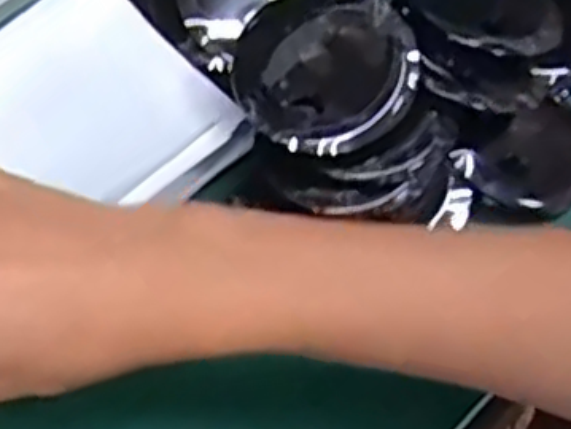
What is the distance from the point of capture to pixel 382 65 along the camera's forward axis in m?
0.44

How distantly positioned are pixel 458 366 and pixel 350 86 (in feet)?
0.48

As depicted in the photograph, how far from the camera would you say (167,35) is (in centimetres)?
47.2

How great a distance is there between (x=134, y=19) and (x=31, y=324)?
0.739ft

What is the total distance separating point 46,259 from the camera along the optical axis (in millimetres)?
302

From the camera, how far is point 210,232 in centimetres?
32.4

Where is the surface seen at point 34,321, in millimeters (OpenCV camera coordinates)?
(-79, 34, 296)

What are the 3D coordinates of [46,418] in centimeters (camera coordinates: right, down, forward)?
(-9.6, 8.2, 37.6)

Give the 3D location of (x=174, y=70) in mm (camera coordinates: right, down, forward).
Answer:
(-55, -70, 464)

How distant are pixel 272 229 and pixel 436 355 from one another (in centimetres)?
7.1

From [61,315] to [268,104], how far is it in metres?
0.17

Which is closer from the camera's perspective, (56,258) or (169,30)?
(56,258)

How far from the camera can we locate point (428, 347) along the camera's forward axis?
33.0 centimetres

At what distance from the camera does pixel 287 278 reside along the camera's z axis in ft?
1.04

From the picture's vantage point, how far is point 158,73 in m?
0.47

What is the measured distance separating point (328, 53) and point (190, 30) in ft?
0.25

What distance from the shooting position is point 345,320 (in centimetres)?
32.0

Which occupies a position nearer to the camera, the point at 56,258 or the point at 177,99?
the point at 56,258

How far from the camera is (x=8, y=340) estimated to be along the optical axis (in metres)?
0.30

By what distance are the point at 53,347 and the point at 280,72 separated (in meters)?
0.18
